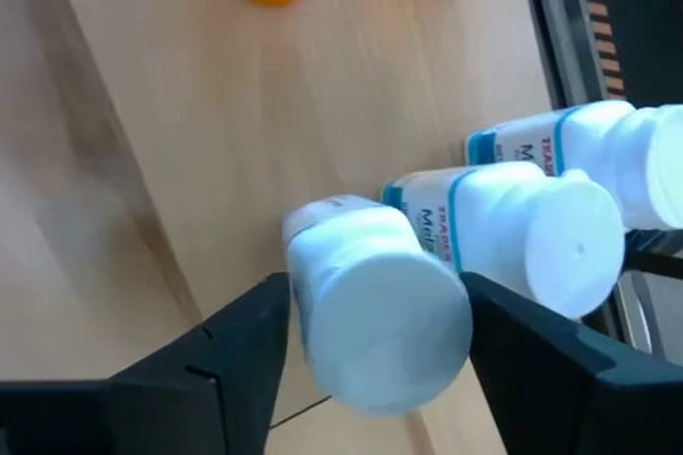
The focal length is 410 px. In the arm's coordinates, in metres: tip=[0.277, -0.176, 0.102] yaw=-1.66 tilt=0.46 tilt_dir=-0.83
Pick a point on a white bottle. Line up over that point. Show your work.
White bottle: at (378, 303)
Going straight down, the gripper lands at: (388, 300)
Offset right in the image ≈ -0.010 m
Offset up in the image ≈ 0.003 m
Image right, in the arm's axes = (cos(yaw), sin(yaw)) = (cos(-1.66), sin(-1.66)) = (-0.089, -0.996)
Image up, in the arm's axes = (-sin(yaw), cos(yaw)) = (0.996, -0.089)
Move = offset right × image right + offset up × image up = -0.010 × (-0.089, -0.996) + 0.003 × (0.996, -0.089) = (0.004, 0.010) m
New position = tip + move = (0.277, -0.176) + (0.004, 0.010) = (0.281, -0.166) m
Distance to move = √(0.004² + 0.010²) = 0.011 m
Lined up before moving (within 0.02 m)? 0.011 < 0.02, so yes
